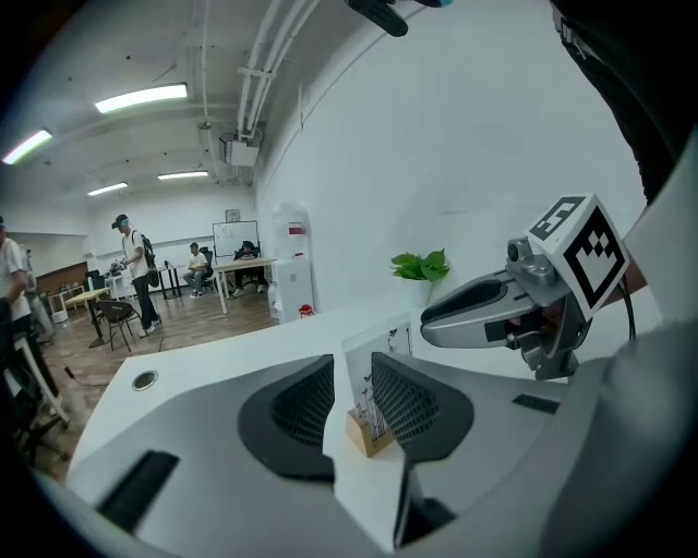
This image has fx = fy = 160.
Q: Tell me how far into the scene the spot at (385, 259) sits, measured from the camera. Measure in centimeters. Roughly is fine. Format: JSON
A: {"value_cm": 69}
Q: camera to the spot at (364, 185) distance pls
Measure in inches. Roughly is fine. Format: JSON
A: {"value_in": 29}
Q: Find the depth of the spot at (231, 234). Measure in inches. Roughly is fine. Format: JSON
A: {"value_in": 134}
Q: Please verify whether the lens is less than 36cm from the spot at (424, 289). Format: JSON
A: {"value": false}
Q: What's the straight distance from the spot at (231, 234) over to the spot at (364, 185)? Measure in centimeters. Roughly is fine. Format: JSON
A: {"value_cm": 403}
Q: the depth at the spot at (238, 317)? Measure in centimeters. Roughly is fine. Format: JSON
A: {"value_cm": 199}
